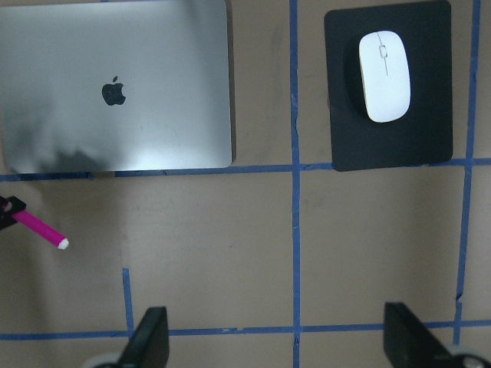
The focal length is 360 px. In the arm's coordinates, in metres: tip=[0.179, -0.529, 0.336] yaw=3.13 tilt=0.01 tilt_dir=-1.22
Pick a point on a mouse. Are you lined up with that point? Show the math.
Mouse: pixel (384, 67)
Going straight down, the gripper lands at: (257, 201)
Error right in the image ≈ 0.162 m
Error up in the image ≈ 0.172 m
Image right, in the arm's axes = (cos(yaw), sin(yaw)) = (cos(3.13), sin(3.13)) = (-1.000, 0.012)
Image up, in the arm's axes = (-sin(yaw), cos(yaw)) = (-0.012, -1.000)
Move = error right × image right + error up × image up = 0.162 × (-1.000, 0.012) + 0.172 × (-0.012, -1.000) = (-0.164, -0.170) m
Target = tip + move = (0.179, -0.529) + (-0.164, -0.170) = (0.015, -0.699) m
Length of the move = √((-0.164)² + (-0.170)²) = 0.236 m
Lined up (within 0.02 m)? 0.236 ≥ 0.02, so no
